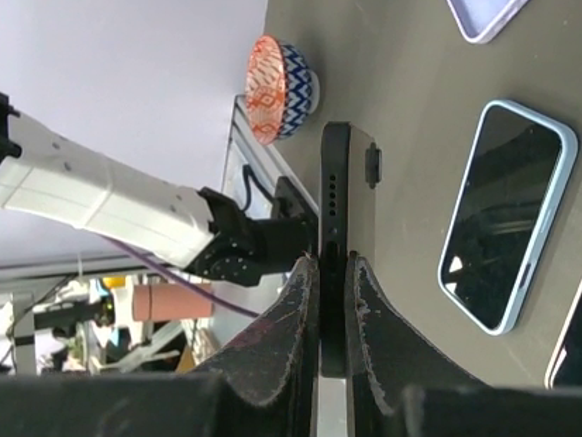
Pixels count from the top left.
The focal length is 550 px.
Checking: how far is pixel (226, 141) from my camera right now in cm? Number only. 88.4
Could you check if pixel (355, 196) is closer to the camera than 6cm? no
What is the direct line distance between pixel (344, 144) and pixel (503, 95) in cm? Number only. 25.9
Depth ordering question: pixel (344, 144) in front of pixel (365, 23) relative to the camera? yes
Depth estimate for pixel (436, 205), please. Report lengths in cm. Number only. 43.2
